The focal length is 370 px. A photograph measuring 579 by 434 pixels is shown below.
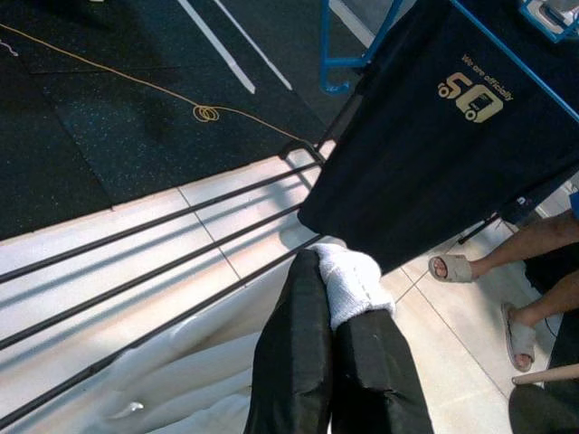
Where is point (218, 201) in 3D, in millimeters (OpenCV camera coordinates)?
(-227, -44, 1045)

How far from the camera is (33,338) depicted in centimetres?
67.8

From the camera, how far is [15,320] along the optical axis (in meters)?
0.672

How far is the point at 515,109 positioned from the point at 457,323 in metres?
0.939

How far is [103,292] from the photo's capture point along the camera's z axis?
736 millimetres

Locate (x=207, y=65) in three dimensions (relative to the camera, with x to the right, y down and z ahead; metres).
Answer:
(-0.332, -0.553, 1.338)

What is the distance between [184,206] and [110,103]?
368mm

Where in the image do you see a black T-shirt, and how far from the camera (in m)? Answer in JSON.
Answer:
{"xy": [435, 117], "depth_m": 0.741}

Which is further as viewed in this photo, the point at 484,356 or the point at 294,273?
the point at 484,356

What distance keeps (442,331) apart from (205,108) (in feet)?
3.685

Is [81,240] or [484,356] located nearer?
[81,240]

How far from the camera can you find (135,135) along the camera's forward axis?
1.010 meters

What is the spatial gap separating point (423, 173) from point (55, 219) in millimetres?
813

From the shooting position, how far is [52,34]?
1.050 metres

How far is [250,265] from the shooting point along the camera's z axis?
100.0 centimetres

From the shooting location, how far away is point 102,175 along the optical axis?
90.0cm

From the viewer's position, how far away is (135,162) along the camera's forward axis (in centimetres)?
96.6

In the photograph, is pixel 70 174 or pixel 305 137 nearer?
pixel 70 174
